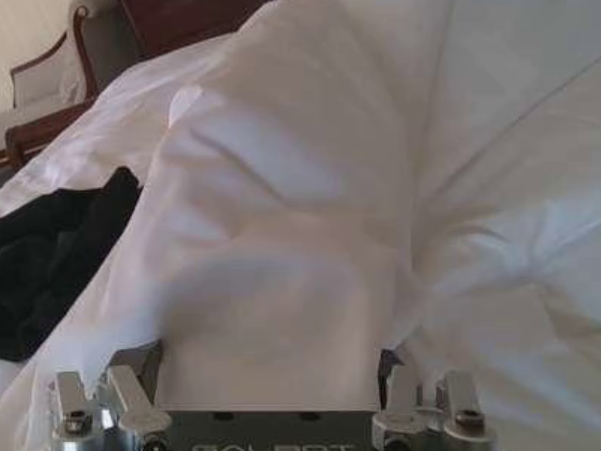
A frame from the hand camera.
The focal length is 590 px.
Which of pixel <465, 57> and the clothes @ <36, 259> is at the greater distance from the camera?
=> clothes @ <36, 259>
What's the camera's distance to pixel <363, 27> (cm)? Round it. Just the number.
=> 43
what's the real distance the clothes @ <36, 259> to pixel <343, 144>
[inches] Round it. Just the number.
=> 17
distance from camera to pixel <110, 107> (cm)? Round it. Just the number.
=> 140
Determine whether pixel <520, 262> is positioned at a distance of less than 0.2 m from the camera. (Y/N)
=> N
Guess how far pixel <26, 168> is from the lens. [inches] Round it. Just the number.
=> 48
